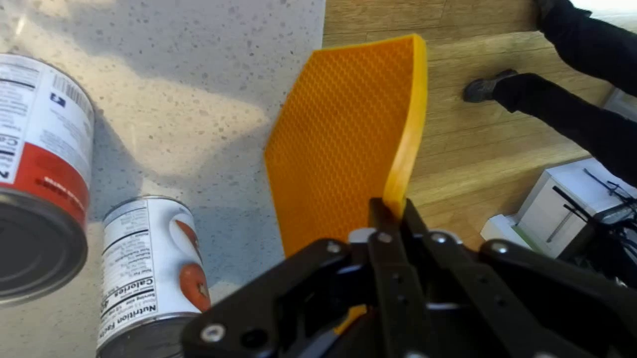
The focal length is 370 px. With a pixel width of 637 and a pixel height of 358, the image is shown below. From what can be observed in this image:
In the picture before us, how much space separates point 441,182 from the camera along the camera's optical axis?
2.14 metres

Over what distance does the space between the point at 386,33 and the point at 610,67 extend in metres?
0.79

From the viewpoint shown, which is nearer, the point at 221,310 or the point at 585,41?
the point at 221,310

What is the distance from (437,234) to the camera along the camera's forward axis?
12.8cm

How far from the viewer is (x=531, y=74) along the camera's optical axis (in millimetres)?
1588

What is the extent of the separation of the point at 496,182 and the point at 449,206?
1.152 ft

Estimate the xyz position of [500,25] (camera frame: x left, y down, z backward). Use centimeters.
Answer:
(-74.5, -64.7, -151.7)

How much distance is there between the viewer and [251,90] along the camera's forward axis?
0.27m

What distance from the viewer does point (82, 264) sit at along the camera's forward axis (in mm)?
176

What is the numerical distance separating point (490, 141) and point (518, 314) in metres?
2.18

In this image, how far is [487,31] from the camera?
1.51m

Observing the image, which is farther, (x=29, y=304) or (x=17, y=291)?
(x=29, y=304)

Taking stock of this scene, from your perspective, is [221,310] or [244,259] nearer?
[221,310]

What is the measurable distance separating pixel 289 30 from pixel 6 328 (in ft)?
1.22

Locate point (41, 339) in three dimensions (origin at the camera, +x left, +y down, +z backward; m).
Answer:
(0.282, 0.160, -0.368)

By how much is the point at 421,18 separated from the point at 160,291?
1.39 metres

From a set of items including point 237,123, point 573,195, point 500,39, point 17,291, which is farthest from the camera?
point 573,195

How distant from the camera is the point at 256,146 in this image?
310mm

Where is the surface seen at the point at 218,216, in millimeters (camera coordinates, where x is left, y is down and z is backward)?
(98, 34, -348)

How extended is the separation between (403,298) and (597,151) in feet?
5.08

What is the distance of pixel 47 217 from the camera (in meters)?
0.15

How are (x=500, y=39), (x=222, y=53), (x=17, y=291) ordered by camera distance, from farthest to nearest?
(x=500, y=39), (x=222, y=53), (x=17, y=291)

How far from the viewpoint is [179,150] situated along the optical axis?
0.28 meters
